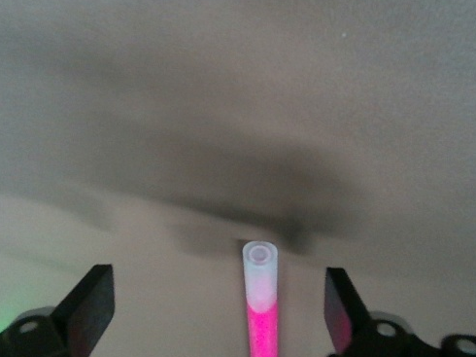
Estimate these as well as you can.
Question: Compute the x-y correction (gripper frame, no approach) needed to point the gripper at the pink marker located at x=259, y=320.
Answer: Right by 1.9 cm, down by 3.0 cm.

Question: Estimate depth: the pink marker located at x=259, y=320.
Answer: About 19.7 cm.

